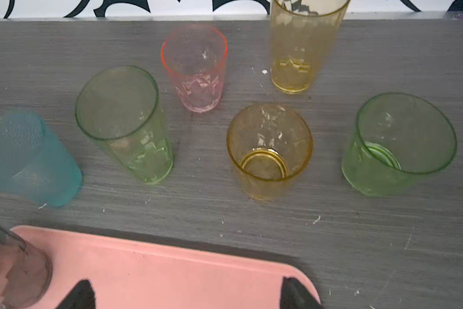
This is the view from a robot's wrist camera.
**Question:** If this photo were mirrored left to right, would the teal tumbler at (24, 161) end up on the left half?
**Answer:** no

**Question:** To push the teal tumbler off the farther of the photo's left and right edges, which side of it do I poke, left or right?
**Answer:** left

